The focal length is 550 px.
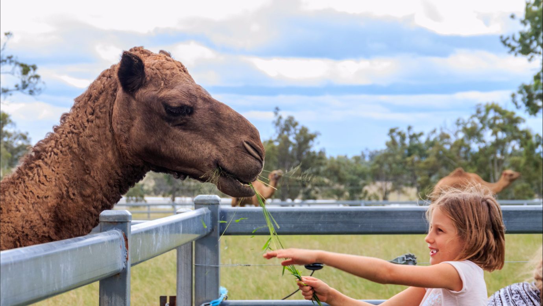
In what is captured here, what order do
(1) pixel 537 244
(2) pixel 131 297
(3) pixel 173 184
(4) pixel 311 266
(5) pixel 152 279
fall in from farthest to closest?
(3) pixel 173 184, (1) pixel 537 244, (5) pixel 152 279, (2) pixel 131 297, (4) pixel 311 266

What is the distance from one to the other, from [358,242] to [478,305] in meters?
8.81

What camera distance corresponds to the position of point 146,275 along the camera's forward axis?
236 inches

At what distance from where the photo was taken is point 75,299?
405 cm

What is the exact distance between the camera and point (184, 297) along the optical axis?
121 inches

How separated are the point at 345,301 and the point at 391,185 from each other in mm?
47436

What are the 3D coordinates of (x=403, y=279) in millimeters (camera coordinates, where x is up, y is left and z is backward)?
(-472, -489, -2057)

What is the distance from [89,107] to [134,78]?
0.29 metres

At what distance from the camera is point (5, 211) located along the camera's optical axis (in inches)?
98.5

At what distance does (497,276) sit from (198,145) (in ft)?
14.6

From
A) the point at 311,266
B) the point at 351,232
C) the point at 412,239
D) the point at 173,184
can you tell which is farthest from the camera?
the point at 173,184

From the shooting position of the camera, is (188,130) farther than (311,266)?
Yes

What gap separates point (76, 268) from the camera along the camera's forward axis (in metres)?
1.45

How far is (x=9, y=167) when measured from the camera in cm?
2230

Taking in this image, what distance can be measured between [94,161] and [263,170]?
2.90ft

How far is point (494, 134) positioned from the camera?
42250mm

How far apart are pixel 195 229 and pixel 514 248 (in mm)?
8675

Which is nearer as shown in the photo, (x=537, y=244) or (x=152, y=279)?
(x=152, y=279)

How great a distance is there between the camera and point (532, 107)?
86.2ft

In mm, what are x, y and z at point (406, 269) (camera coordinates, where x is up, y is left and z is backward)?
(-436, -505, -2074)

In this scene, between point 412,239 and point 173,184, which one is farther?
point 173,184

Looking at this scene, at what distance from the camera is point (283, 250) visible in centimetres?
186

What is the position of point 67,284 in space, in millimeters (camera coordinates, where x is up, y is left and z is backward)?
(-335, 519, -1404)
